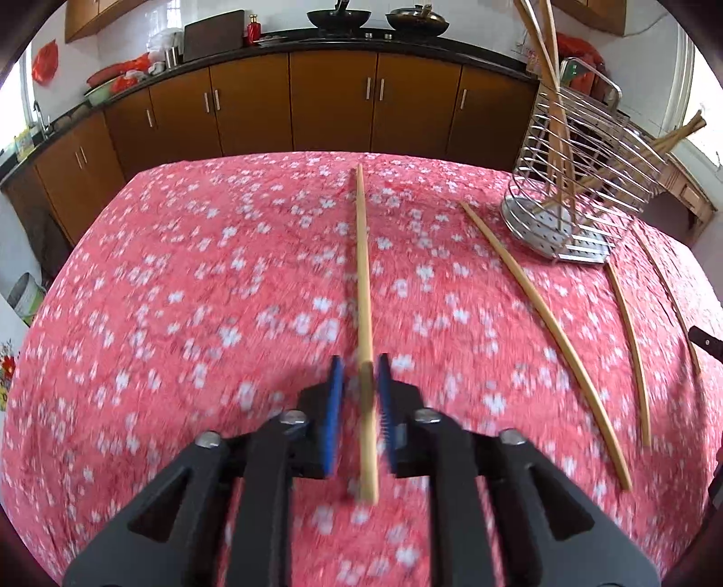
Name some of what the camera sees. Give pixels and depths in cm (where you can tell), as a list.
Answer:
- bamboo chopstick (364, 271): 16.7 cm
- wire chopstick holder (583, 181)

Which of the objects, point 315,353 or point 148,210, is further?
point 148,210

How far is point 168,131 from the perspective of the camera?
1.002m

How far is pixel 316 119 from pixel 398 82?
0.412 m

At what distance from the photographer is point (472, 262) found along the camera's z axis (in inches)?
7.21

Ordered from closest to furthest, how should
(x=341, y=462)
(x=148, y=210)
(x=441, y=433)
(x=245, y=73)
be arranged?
1. (x=441, y=433)
2. (x=341, y=462)
3. (x=148, y=210)
4. (x=245, y=73)

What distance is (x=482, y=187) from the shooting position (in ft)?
0.834

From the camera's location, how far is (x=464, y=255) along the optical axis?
0.616ft

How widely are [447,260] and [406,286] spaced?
3.9 cm

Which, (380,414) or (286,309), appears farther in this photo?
(286,309)

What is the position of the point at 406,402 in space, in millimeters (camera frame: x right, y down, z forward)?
(15, 37, 88)

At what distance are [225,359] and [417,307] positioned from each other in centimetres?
10.9

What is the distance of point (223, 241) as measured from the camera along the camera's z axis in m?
0.182

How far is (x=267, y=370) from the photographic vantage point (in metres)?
0.127

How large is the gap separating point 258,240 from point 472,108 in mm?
1328

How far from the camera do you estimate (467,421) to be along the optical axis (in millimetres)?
116

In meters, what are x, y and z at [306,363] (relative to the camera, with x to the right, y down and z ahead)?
(-0.027, 0.034, 0.131)

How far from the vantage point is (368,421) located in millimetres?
114
